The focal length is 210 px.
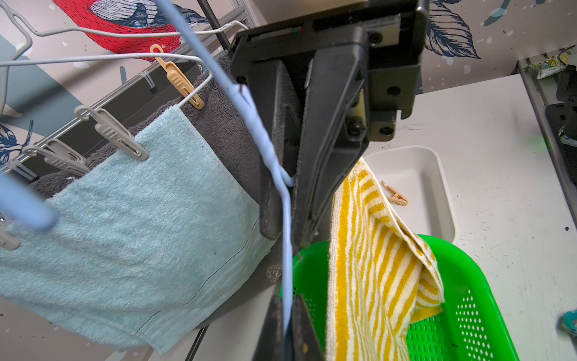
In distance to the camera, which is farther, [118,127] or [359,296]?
[118,127]

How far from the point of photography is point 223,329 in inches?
18.03

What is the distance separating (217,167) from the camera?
0.281 m

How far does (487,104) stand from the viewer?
534 millimetres

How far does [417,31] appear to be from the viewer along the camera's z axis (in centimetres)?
9.3

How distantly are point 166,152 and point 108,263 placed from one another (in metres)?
0.157

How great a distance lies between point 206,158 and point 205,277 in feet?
0.641

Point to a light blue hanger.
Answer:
[255,126]

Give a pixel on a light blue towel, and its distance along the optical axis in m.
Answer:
[146,225], 0.269 m

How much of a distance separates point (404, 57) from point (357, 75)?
0.032 metres

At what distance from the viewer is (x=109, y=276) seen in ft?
0.918

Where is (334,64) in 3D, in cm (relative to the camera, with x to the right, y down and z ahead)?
(2.0, -4.6, 9.2)

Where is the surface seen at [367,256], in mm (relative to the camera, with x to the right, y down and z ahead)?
(74, 67, 203)

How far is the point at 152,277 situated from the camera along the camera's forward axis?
30.2cm

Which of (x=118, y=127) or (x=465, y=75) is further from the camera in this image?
(x=465, y=75)

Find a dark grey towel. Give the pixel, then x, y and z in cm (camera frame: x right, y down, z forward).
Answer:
(225, 126), at (-8.6, -6.9, 29.3)

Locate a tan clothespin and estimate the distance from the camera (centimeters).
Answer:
[179,80], 24.9 centimeters

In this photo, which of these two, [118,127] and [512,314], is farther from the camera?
[512,314]

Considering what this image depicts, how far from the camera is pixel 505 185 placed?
397 mm

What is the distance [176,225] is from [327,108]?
0.282 metres

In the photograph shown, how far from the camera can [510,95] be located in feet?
1.717
